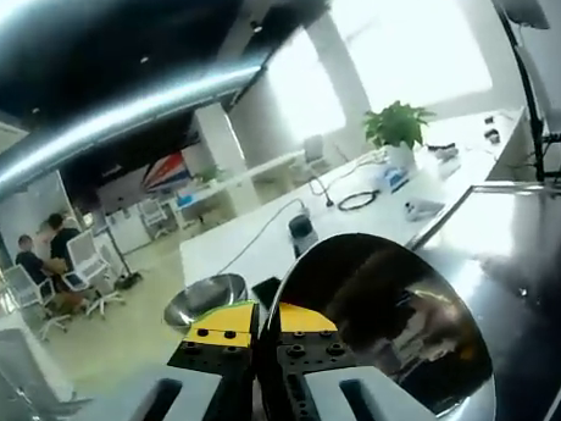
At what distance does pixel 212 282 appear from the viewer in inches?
23.10

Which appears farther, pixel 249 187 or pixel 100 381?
pixel 249 187

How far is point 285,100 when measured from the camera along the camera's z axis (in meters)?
4.75

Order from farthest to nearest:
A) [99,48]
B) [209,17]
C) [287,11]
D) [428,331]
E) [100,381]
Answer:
[287,11]
[209,17]
[99,48]
[100,381]
[428,331]

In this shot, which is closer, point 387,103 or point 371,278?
point 371,278

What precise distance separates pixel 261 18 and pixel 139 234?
4692mm

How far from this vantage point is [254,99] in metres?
5.67

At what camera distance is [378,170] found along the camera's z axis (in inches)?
52.28

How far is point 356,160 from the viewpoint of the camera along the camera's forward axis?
1774mm

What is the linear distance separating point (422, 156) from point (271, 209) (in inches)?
34.90

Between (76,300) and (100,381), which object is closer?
(100,381)

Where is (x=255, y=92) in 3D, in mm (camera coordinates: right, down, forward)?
(-528, -2702, 5477)

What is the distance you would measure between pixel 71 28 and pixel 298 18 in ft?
10.89

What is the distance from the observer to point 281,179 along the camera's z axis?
4.69 m

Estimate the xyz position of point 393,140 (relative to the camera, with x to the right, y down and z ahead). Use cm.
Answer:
(57.6, -33.5, 118.5)

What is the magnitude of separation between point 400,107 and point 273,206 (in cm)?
87.3

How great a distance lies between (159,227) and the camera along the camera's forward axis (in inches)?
198.21

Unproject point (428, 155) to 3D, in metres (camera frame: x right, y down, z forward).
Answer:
(0.812, -0.274, 1.215)

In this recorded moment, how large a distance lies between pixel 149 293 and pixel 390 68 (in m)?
4.16

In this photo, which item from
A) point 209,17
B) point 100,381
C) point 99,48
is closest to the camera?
point 100,381

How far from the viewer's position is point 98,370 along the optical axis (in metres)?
1.48

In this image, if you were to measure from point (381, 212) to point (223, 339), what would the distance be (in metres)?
0.84

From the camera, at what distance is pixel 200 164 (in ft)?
18.13
